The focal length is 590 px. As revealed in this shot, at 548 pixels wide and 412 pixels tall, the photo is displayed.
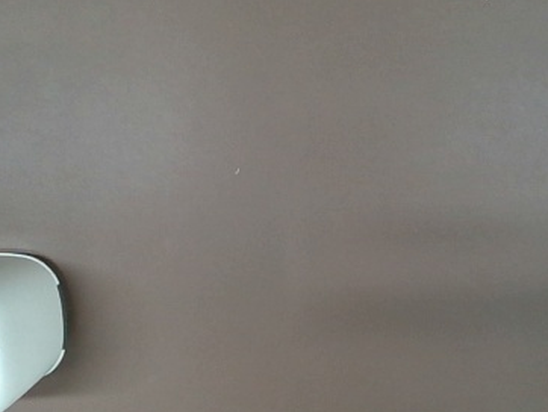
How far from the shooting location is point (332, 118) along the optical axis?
0.61 meters

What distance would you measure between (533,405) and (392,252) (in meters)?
0.23

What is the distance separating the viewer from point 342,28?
60.7 centimetres

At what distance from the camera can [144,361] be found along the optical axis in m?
0.62

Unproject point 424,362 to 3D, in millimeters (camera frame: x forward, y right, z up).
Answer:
(625, 162, -169)

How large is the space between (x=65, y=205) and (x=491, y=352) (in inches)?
18.81

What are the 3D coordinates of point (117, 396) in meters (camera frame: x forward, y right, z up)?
(0.617, -0.170, -0.206)

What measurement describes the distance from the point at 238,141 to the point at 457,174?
0.754 ft

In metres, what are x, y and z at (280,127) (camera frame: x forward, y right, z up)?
(0.609, 0.006, 0.079)

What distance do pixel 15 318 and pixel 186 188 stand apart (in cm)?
20.9

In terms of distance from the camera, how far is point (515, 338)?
62.7 centimetres

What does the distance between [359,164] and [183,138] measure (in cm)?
18.3

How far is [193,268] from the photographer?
2.012 ft

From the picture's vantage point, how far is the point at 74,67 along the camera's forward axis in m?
0.60

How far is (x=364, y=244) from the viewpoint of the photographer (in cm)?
61.8

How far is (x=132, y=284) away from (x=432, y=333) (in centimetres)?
32.3

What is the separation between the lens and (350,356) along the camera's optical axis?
62.2cm

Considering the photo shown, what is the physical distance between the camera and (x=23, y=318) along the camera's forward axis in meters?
0.51
